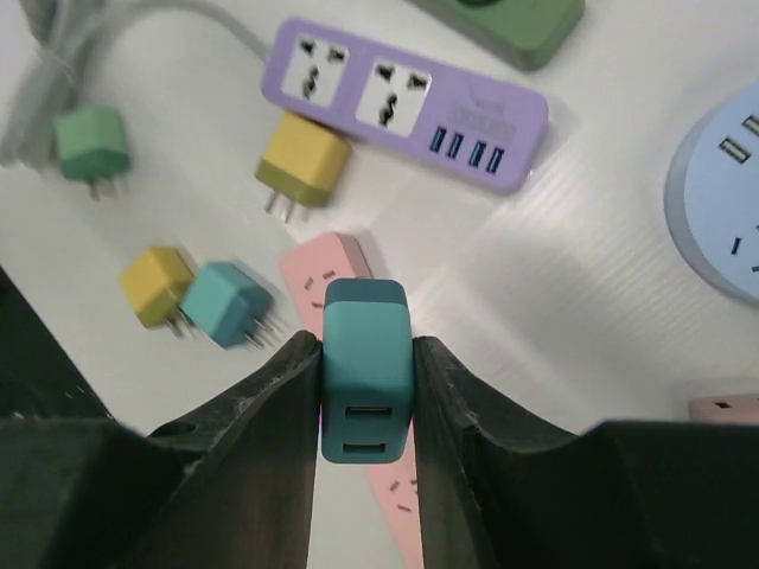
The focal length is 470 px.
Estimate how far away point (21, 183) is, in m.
0.382
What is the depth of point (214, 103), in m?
0.315
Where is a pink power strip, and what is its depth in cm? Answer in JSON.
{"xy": [394, 480], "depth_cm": 26.5}
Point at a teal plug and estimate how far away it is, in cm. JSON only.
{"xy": [368, 373], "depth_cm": 12.4}
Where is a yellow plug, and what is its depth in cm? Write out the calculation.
Pixel: (301, 165)
Opposite edges: (265, 153), (333, 188)
Span in pixels = sqrt((333 - 265)^2 + (188 - 153)^2) = 76 px
Physical span ≈ 4.5 cm
Distance from the camera = focal length * physical span / span in pixels = 470 * 4.5 / 76 = 27.8 cm
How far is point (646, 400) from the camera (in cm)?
24.5
